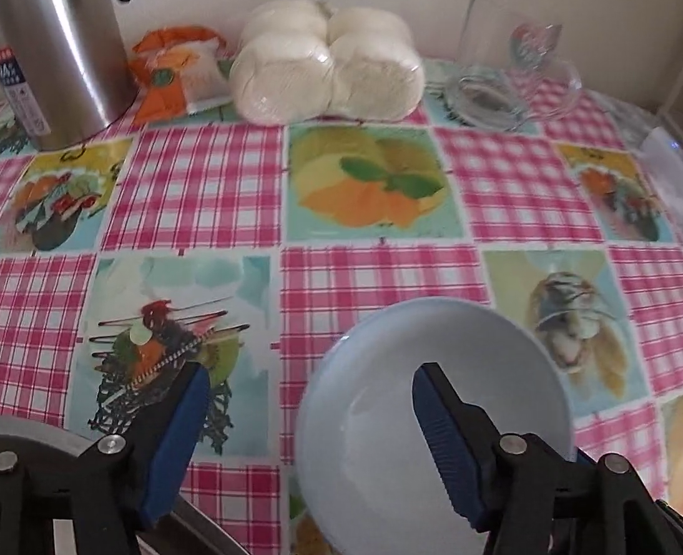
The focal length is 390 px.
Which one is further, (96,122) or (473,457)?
(96,122)

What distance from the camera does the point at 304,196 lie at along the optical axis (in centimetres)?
24.6

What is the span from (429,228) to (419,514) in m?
0.168

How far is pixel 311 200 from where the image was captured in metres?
0.245

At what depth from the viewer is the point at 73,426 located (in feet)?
0.526

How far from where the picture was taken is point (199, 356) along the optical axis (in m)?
0.190

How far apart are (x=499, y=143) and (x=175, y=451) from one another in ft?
1.055

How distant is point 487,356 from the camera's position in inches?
6.19

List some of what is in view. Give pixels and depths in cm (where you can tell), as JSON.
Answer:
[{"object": "orange packet", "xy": [173, 73], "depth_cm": 25.6}, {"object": "pale blue round ceramic bowl", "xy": [384, 456], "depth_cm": 15.0}, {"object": "table", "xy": [210, 198], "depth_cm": 24.1}, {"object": "round grey metal tray", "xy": [223, 547], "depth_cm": 9.8}, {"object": "clear glass mug", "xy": [509, 60]}]

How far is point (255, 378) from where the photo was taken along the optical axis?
18.7 cm

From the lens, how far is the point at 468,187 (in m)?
0.262

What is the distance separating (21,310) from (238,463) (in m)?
0.179

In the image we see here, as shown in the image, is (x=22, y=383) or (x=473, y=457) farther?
(x=22, y=383)

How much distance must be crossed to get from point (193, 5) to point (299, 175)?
273 mm

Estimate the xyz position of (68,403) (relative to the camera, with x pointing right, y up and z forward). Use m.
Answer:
(-0.151, -0.072, 0.166)

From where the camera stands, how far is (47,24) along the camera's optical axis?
177mm

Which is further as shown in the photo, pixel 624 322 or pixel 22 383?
pixel 624 322

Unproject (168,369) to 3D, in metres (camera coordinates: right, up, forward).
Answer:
(-0.091, -0.049, 0.185)
